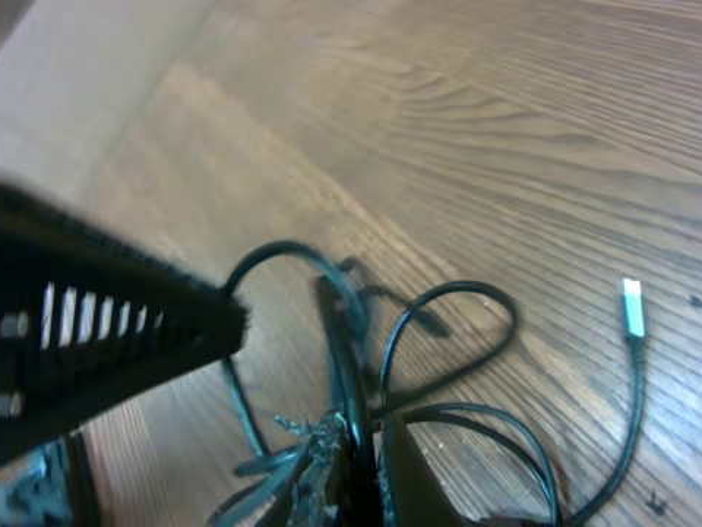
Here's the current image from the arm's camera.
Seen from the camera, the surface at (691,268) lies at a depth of twenty-three centimetres.
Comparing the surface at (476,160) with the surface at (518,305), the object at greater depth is the surface at (476,160).
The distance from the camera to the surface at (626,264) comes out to twenty-five centimetres.
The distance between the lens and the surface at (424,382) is twenty-nine centimetres.
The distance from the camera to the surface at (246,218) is forty-seven centimetres.
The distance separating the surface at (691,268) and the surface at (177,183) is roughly fifty-three centimetres.
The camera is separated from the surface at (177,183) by fifty-nine centimetres.
